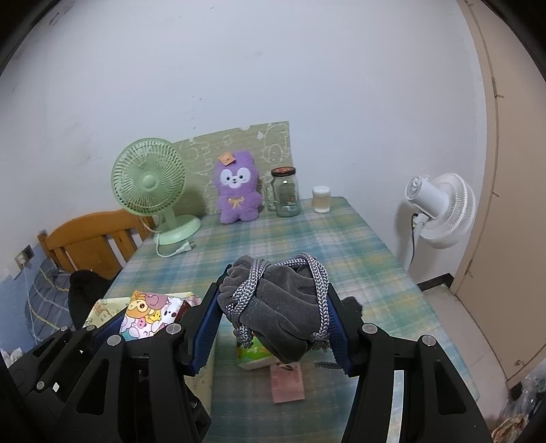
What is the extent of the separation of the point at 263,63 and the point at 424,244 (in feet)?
3.525

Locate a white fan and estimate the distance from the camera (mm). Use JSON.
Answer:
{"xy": [440, 208], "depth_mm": 540}

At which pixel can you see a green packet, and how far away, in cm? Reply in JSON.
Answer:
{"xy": [252, 354], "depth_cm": 24.1}

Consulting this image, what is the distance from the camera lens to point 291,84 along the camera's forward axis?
1.744 ft

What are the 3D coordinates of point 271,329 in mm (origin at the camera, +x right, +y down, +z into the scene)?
(0, 43, 88)

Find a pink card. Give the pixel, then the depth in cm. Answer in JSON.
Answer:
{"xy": [286, 383], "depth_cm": 21.5}

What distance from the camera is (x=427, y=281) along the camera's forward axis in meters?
1.033

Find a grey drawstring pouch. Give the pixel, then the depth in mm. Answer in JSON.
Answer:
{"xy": [283, 303], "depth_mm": 94}

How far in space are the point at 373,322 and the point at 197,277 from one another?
0.362 metres

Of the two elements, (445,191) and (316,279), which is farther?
(445,191)

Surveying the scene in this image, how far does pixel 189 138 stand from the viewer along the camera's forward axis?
0.600 m

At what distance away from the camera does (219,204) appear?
0.629m

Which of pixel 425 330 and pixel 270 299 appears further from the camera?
pixel 425 330

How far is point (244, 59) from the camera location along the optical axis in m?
0.477

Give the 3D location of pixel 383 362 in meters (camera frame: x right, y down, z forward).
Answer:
(0.038, 0.043, 0.054)

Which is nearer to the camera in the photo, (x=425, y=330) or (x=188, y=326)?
(x=188, y=326)

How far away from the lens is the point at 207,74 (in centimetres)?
49.3

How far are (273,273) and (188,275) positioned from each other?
0.400 m

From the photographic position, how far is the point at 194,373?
0.063 meters

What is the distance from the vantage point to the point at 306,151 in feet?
2.124

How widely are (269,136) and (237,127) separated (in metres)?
0.106
